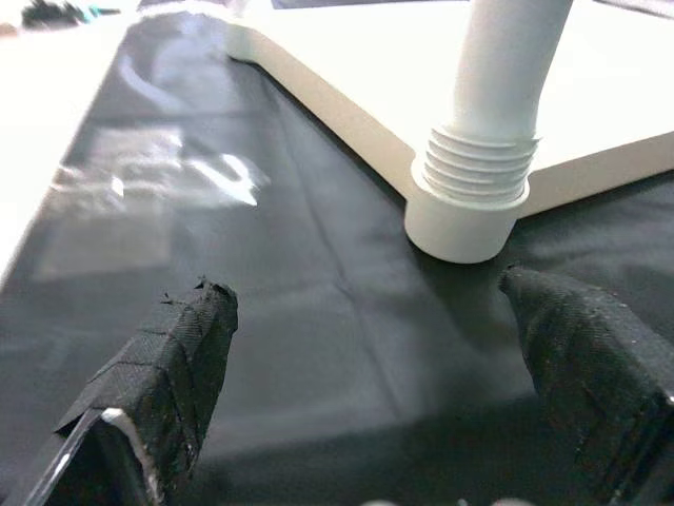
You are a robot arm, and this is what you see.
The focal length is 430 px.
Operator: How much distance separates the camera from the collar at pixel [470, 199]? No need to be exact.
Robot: Depth: 178 millimetres.
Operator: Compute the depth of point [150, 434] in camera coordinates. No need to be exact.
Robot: It's roughly 64 millimetres from the lens.
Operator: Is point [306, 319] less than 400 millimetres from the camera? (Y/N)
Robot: Y.
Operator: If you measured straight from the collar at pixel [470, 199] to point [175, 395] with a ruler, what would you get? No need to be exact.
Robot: Approximately 142 millimetres.
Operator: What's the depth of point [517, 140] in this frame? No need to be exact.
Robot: That's 159 millimetres.
